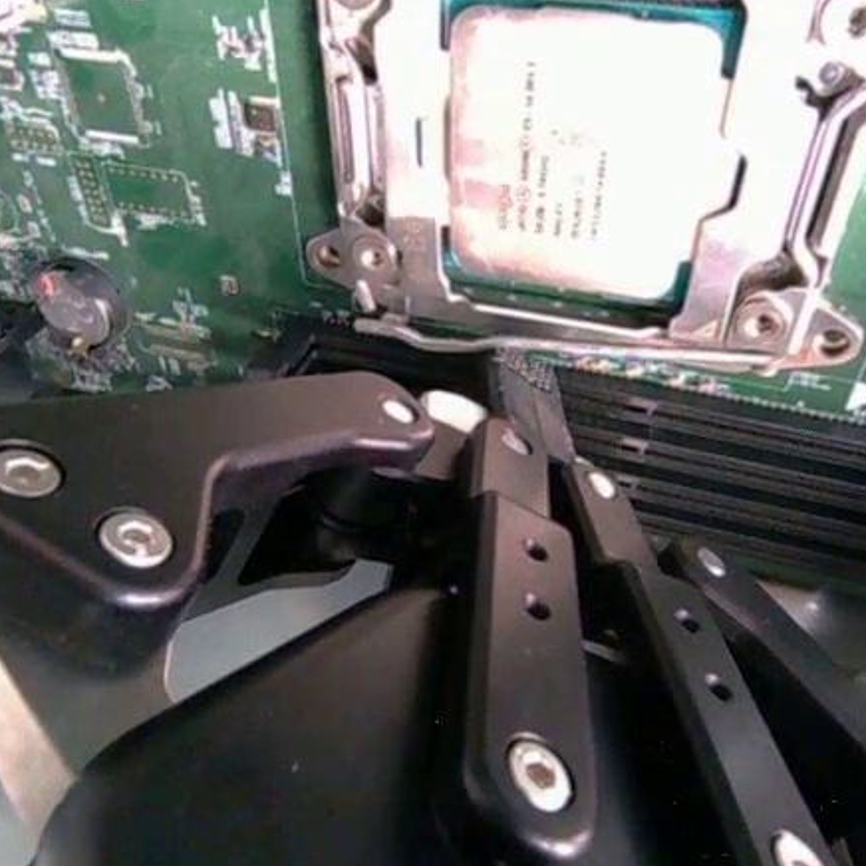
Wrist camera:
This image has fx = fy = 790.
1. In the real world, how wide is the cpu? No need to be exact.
That'd be about 43 mm.
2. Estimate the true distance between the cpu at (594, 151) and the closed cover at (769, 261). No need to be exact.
The distance is about 33 mm.
